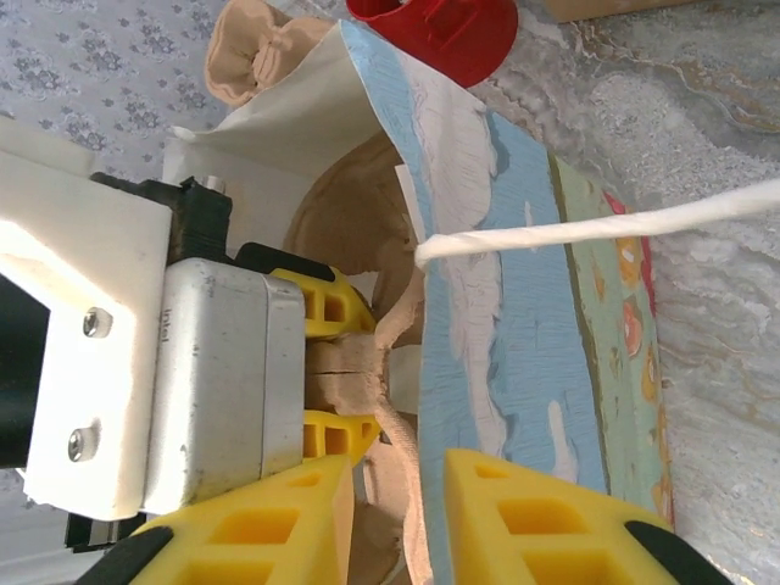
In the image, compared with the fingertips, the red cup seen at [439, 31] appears higher.
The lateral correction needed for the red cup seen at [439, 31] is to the right.
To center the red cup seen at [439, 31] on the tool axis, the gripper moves 3.6 centimeters right and 9.9 centimeters up.
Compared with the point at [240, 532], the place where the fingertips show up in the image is higher.
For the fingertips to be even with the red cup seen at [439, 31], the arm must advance 34.1 centimeters.
